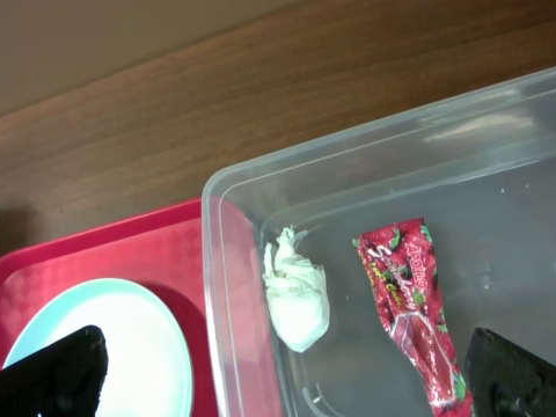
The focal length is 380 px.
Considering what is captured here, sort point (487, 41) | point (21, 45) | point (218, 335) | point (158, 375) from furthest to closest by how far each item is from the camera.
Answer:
point (21, 45) > point (487, 41) > point (158, 375) > point (218, 335)

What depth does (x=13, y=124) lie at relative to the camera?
48.6 cm

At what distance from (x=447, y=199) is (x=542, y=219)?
0.07 m

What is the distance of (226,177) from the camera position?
242mm

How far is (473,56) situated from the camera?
1.121 ft

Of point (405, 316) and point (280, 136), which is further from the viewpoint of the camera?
point (280, 136)

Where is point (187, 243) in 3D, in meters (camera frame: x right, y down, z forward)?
(-0.083, 0.032, 0.345)

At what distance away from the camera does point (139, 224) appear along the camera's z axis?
0.36 meters

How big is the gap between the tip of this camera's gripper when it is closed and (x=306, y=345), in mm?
181

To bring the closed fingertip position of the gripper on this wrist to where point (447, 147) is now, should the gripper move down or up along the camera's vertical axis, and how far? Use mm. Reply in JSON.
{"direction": "up", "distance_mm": 76}

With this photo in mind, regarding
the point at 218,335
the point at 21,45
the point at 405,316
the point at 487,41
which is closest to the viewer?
the point at 218,335

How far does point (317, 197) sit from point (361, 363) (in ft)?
0.43

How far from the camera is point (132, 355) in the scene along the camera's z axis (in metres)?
0.32

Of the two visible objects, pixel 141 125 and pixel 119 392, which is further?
pixel 141 125

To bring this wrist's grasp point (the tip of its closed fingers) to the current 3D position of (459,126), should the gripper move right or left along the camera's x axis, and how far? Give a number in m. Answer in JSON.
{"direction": "right", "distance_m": 0.110}

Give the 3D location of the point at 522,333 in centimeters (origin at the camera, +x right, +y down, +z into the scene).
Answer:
(16.7, 8.5, 25.0)

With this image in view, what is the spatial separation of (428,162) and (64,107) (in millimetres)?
436

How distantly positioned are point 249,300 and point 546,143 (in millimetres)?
248

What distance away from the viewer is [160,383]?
30.4 cm

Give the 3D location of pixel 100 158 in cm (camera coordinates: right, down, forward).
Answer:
(-19.8, -5.6, 42.2)

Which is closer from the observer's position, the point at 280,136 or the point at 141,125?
the point at 280,136

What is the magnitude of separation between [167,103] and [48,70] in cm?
15.9

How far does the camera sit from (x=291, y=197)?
29.4 centimetres

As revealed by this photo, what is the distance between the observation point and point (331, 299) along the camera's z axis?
293mm

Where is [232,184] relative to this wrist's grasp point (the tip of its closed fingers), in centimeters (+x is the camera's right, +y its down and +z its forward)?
(-3.1, -5.0, 15.1)

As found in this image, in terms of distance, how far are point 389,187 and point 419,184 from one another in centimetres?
2.4

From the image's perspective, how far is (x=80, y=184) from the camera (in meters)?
0.41
